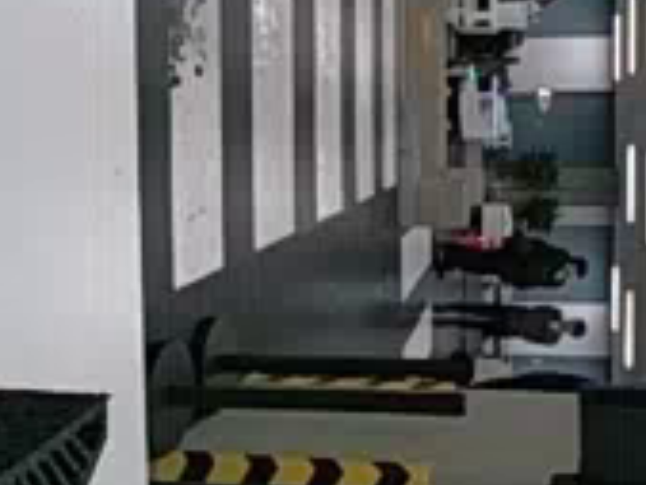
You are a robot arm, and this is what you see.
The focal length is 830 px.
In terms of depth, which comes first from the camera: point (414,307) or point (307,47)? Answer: Point (307,47) is closest.
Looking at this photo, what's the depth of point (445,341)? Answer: I'd say 9.76 metres.
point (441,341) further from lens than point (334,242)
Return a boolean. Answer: true
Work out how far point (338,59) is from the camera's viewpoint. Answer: Around 4.50 metres.
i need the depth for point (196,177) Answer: It's 2.76 metres away.
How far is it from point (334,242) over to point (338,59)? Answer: Looks like 1.00 metres.
